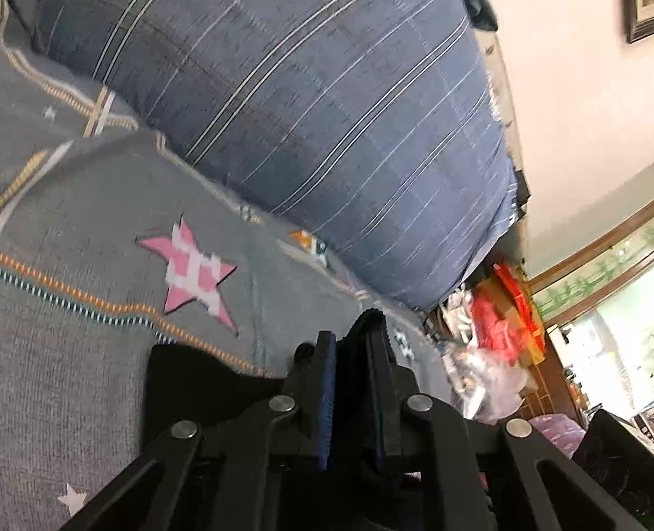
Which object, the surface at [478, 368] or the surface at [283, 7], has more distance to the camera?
Looks like the surface at [478, 368].
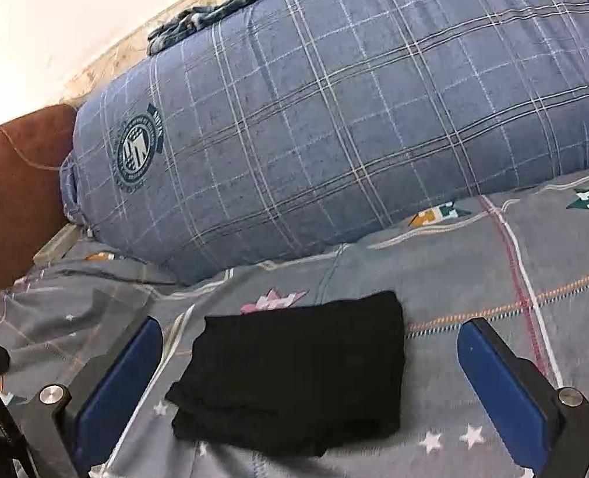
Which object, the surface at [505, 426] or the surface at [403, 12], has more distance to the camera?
Looks like the surface at [403, 12].
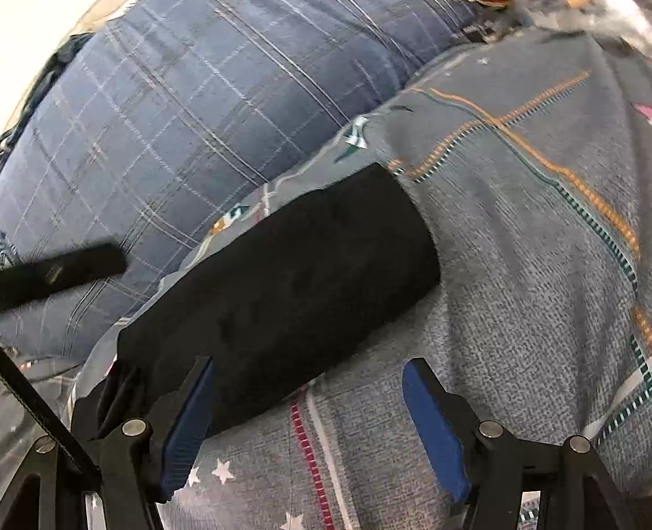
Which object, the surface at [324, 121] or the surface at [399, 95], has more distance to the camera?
Looks like the surface at [324, 121].
